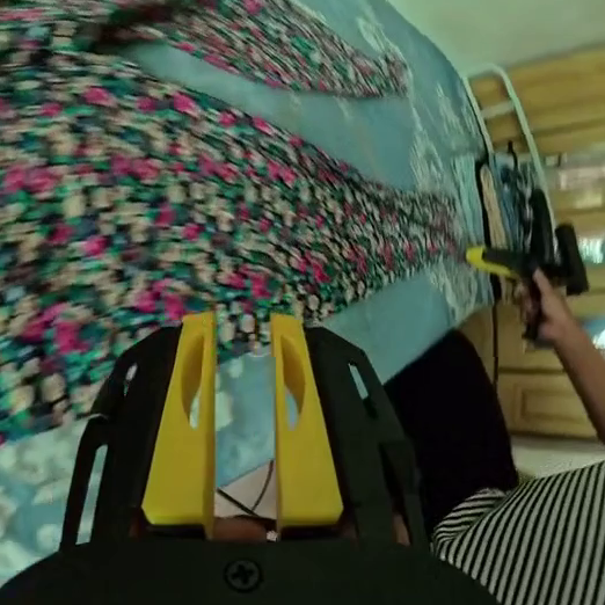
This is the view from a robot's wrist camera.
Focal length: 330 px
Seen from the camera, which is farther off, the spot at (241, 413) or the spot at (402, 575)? The spot at (241, 413).
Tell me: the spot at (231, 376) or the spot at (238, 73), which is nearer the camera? The spot at (231, 376).
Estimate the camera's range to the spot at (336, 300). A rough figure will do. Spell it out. Thirty-eight centimetres.
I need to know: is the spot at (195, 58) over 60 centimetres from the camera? No.
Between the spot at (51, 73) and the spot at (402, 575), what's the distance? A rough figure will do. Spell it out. Thirty-three centimetres.
